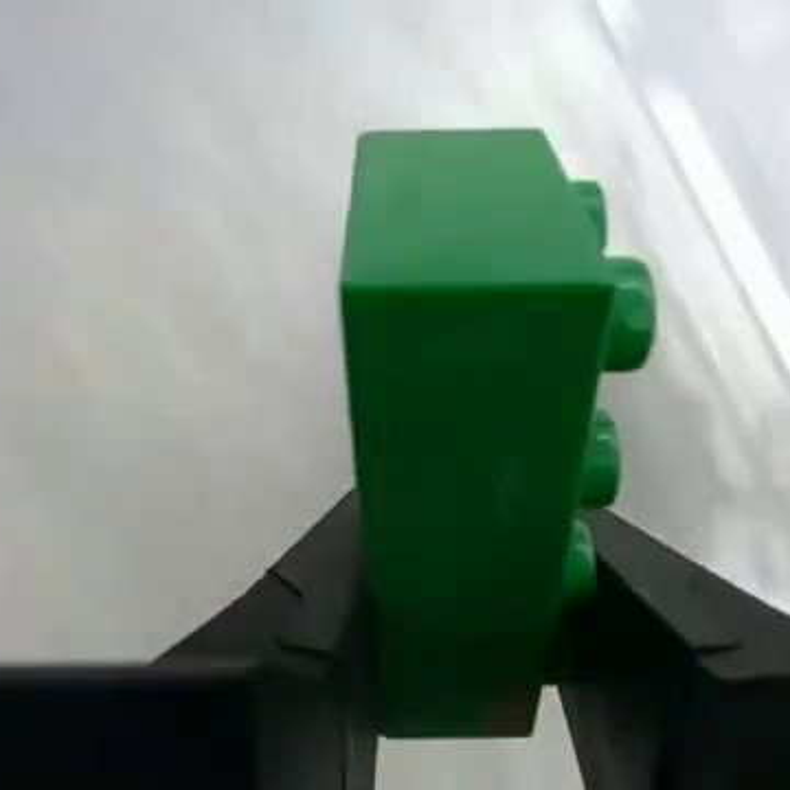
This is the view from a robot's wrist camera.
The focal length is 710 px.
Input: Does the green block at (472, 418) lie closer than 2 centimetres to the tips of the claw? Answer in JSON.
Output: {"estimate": false}
